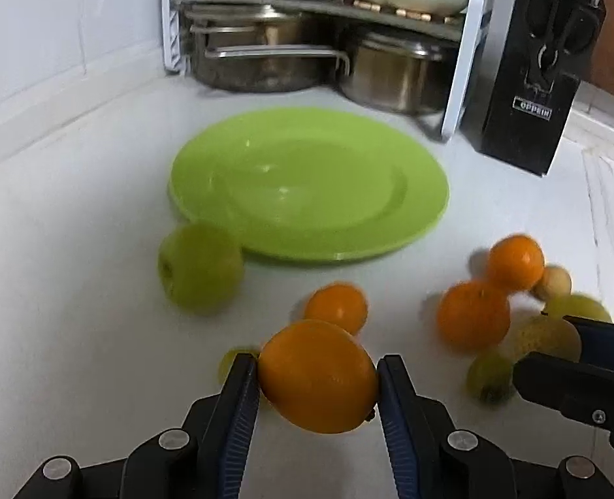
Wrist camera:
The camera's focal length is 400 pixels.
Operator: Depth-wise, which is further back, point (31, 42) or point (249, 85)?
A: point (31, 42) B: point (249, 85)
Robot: B
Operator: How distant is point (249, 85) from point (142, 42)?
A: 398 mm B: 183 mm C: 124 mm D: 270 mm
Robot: B
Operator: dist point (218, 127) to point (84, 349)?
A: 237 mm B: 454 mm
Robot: A
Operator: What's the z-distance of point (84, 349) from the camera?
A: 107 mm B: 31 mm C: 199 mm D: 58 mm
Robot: C
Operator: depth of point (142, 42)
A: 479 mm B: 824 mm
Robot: A
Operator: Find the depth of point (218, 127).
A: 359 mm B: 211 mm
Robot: A
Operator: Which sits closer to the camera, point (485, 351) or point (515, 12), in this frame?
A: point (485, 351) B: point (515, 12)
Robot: A
